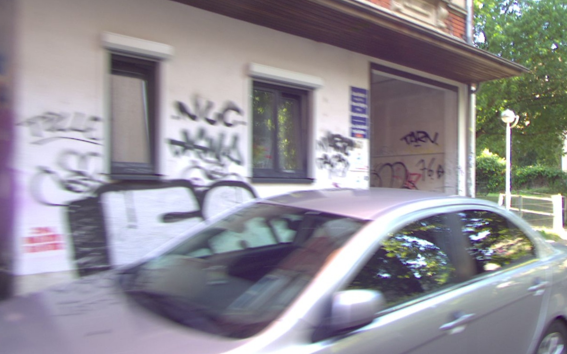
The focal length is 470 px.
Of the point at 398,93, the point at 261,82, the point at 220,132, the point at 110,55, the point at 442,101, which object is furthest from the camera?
the point at 398,93

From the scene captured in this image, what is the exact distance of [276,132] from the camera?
659 cm

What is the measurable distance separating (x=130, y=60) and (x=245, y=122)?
1463 millimetres

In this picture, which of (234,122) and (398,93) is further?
(398,93)

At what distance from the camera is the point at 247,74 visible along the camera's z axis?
6151mm

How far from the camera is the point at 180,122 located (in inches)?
223

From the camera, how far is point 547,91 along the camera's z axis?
19156 mm

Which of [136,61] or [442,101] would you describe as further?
[442,101]

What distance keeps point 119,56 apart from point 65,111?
86cm

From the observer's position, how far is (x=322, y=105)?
6.92m

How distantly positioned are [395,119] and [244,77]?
5169 millimetres

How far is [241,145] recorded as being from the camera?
6128mm

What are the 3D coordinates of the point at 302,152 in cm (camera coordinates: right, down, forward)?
(30, -35, 690)

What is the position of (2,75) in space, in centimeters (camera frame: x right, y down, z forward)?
(-275, -96, 504)

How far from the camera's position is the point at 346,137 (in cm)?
717

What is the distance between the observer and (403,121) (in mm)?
10179

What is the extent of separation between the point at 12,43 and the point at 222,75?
2.14 m

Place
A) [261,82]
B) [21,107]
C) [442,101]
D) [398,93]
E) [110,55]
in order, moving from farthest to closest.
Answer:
[398,93] > [442,101] > [261,82] > [110,55] > [21,107]

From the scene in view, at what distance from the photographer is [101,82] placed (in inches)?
203

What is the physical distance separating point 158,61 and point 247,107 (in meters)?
1.17

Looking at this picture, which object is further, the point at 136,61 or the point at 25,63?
the point at 136,61

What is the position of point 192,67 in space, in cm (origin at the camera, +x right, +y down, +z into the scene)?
(-105, -124, 574)

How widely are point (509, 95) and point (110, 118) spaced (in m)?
17.7
